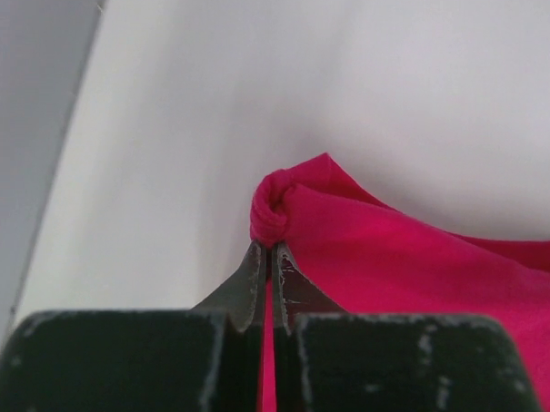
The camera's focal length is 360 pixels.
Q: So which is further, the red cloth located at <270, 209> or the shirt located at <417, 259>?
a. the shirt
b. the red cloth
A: a. the shirt
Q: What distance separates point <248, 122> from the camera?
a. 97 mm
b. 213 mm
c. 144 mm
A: b. 213 mm
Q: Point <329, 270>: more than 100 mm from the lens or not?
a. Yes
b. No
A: a. Yes
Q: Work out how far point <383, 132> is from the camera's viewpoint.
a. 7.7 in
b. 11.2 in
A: a. 7.7 in
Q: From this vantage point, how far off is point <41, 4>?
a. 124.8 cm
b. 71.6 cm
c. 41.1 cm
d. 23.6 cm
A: d. 23.6 cm
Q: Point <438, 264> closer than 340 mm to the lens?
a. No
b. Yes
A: b. Yes
